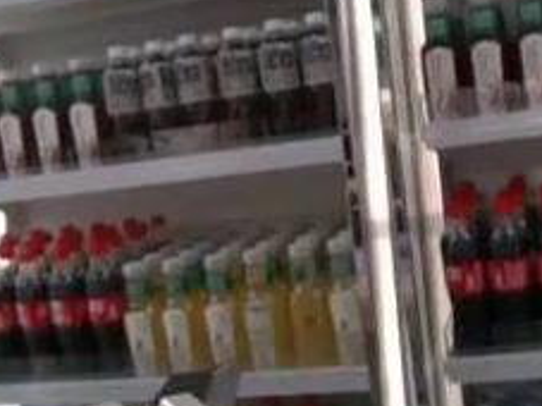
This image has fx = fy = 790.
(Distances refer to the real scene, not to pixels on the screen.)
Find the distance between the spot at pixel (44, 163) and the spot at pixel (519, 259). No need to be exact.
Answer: Roughly 3 feet.
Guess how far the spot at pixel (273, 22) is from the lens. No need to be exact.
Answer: Roughly 4 feet.
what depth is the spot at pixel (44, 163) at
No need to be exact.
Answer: Roughly 5 feet.
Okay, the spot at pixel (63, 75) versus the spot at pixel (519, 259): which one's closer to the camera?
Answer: The spot at pixel (519, 259).
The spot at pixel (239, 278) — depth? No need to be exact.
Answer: Roughly 4 feet.
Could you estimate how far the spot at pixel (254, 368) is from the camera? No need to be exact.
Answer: Roughly 4 feet.
